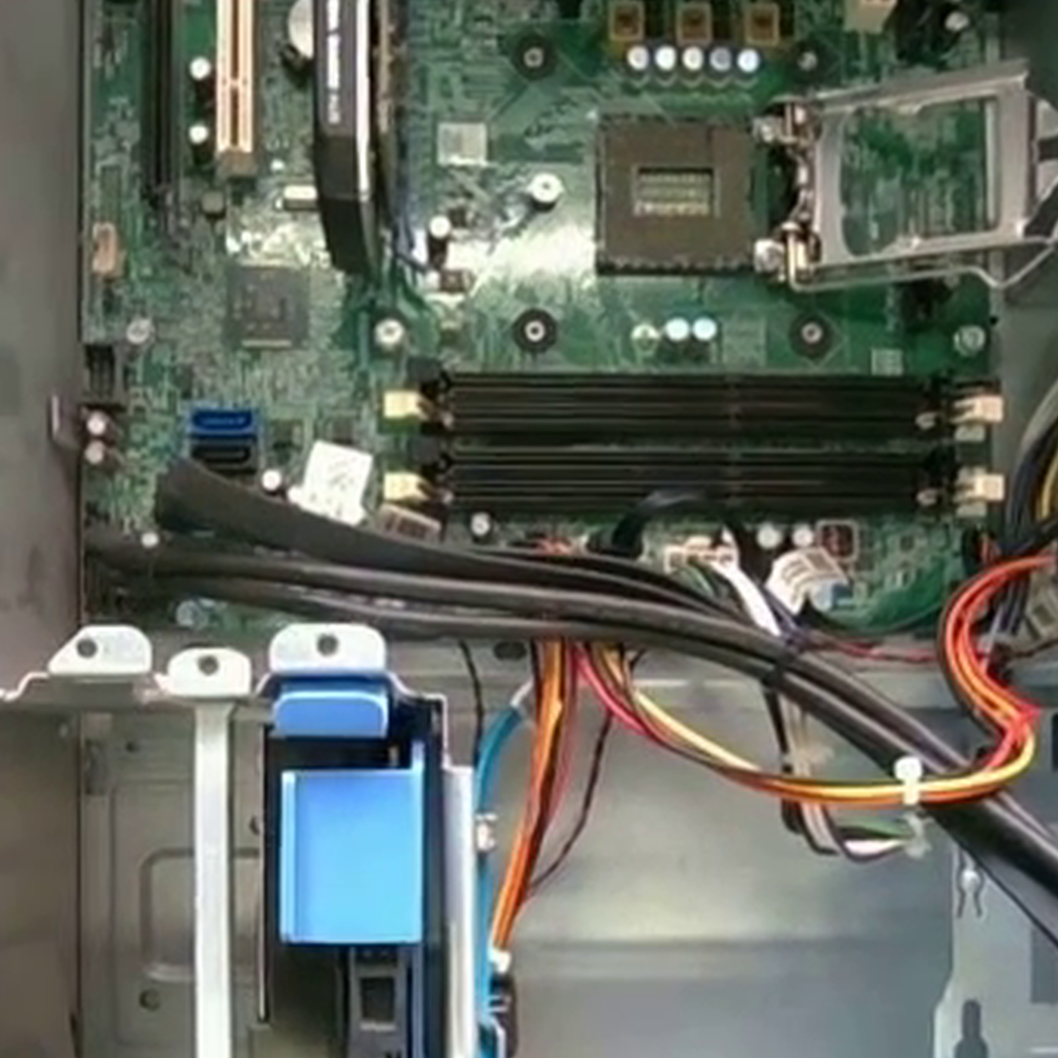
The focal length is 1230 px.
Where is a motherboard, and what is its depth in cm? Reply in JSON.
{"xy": [479, 246], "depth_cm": 33.0}
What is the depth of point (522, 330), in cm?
33.0
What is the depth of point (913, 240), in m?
0.317
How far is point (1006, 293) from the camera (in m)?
0.339
